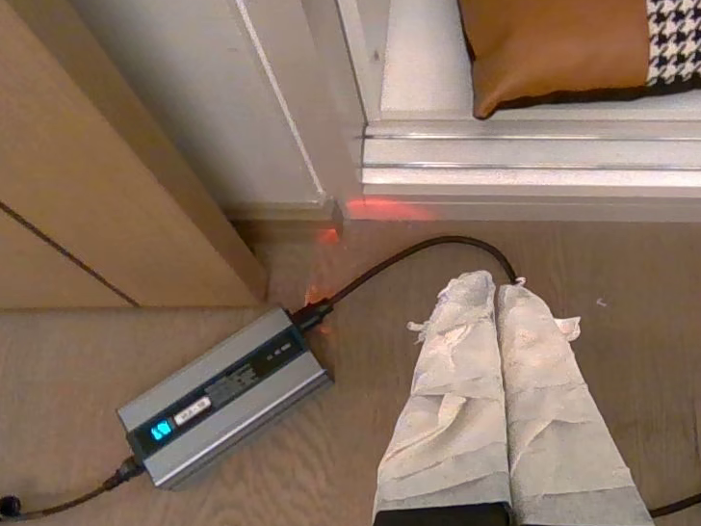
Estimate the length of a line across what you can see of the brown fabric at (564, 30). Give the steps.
Real size ≈ 19.0 cm
Endpoints: (468, 44), (646, 19)
Apparent size = √((646 - 468)² + (44 - 19)²) = 180 px
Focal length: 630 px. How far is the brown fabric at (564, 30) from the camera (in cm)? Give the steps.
Depth = focal length × real size / apparent size = 630 × 19.0 / 180 = 66.5 cm
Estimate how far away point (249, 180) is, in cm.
69.8
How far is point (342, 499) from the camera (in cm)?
68.6
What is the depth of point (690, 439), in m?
0.69
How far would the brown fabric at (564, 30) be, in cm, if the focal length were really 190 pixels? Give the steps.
Depth = focal length × real size / apparent size = 190 × 19.0 / 180 = 20.1 cm
